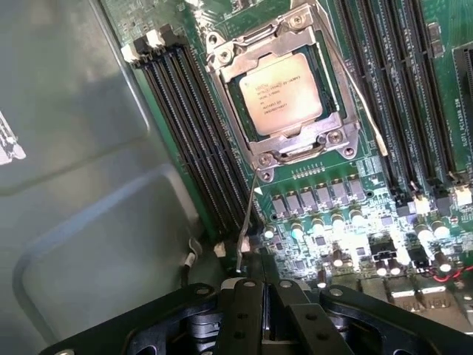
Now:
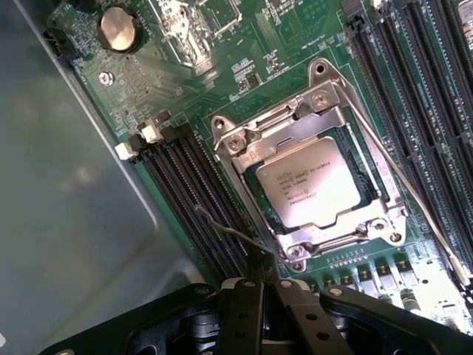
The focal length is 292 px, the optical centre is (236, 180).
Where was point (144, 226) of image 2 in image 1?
[138, 126]
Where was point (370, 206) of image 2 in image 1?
[329, 118]
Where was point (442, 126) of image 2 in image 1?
[393, 53]
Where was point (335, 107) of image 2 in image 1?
[309, 27]
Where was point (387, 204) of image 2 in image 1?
[344, 120]
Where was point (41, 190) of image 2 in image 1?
[57, 63]
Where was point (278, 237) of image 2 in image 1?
[251, 144]
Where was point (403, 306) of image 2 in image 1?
[349, 216]
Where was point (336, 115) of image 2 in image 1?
[309, 34]
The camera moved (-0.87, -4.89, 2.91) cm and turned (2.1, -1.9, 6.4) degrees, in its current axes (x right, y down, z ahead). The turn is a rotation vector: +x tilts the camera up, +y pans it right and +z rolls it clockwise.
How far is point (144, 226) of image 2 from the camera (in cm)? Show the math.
Same point in image 1: (138, 126)
Lens distortion: small
Without the rotation = (138, 126) rotated by (-2.1, 1.9, -6.4) degrees = (144, 148)
Parallax in y = 148 - 226 = -78 px
Pixels from centre = 148 - 180 = -32 px
Depth = (focal length * move down - pixels from centre * move ahead) / parallax = (292 * (-4.89) - (-32) * 2.91) / (-78) = (-1427.88 - (-93.12)) / (-78) = -1334.76 / (-78) = 17.1 cm
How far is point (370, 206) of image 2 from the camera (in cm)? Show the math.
Same point in image 1: (329, 118)
Lens distortion: small
Without the rotation = (329, 118) rotated by (-2.1, 1.9, -6.4) degrees = (332, 118)
Parallax in y = 118 - 206 = -88 px
Pixels from centre = 118 - 180 = -62 px
Depth = (focal length * move down - pixels from centre * move ahead) / parallax = (292 * (-4.89) - (-62) * 2.91) / (-88) = (-1427.88 - (-180.42)) / (-88) = -1247.46 / (-88) = 14.2 cm
